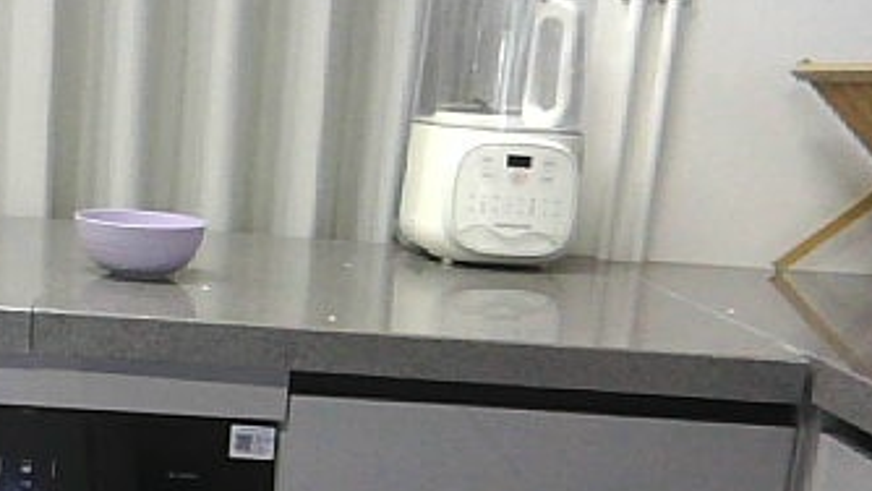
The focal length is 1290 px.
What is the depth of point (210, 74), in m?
1.703
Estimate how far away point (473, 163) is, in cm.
152.1
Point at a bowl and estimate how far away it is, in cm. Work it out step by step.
Pixel: (142, 241)
Opposite edges: (84, 245), (199, 245)
Size in the image = 199 - 84 = 115 px
True size ~ 11.3 cm
Depth = focal length * true size / size in the image = 1290 * 11.3 / 115 = 126.8 cm
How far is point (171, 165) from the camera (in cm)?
176.0
